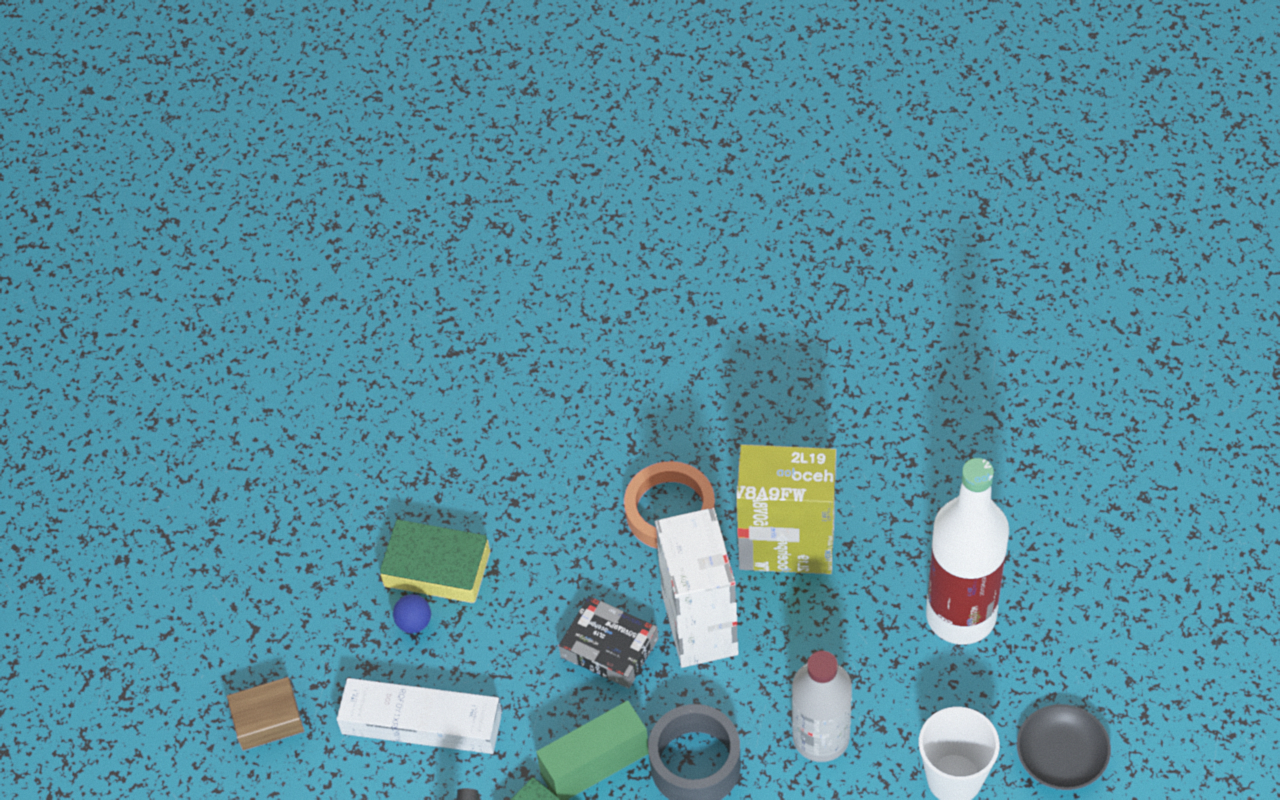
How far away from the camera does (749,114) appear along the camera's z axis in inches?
124.23

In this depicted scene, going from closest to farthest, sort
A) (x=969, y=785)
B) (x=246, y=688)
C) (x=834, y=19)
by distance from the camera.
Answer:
(x=969, y=785) → (x=246, y=688) → (x=834, y=19)

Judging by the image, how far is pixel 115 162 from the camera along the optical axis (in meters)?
3.167

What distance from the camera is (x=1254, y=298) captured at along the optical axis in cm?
297.1

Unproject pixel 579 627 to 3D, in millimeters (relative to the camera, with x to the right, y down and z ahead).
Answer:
(-65, 245, 2753)

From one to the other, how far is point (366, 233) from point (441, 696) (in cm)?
65.2

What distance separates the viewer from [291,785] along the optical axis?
8.871ft

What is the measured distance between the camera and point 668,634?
109.32 inches

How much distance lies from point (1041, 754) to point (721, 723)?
33.8cm

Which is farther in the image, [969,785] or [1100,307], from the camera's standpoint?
[1100,307]

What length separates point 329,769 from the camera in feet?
8.896

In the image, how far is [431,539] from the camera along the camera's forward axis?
9.238 ft

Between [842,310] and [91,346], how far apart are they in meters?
0.888

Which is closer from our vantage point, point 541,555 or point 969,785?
point 969,785

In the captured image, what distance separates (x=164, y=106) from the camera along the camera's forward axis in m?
3.211

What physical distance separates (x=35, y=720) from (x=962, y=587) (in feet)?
3.303

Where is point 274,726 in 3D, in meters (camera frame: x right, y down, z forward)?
(-0.388, 0.346, 2.705)
